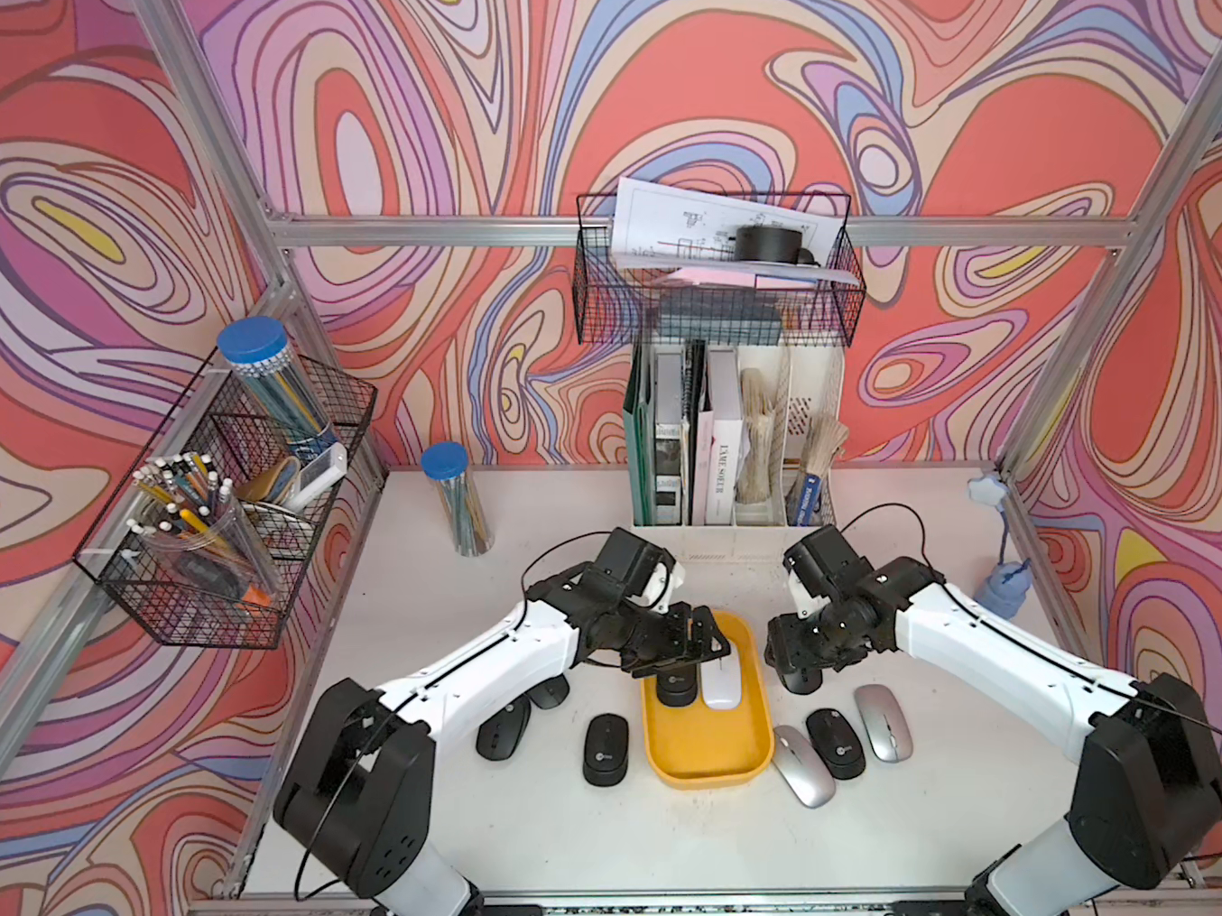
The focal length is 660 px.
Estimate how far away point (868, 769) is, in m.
0.879
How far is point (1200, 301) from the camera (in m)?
0.821
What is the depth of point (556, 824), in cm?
84.1
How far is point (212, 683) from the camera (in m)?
0.830
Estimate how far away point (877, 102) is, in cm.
82.3
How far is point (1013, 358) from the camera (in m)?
1.102
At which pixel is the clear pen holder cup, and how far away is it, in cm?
(189, 510), 58.1 cm
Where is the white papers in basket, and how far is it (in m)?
(652, 222), 0.869 m
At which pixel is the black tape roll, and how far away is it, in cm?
(754, 245), 84.0 cm
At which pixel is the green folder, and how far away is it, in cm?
(640, 415), 88.3 cm
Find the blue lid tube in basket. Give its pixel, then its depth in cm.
(258, 351), 70.6 cm
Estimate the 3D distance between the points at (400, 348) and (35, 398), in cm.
53.4
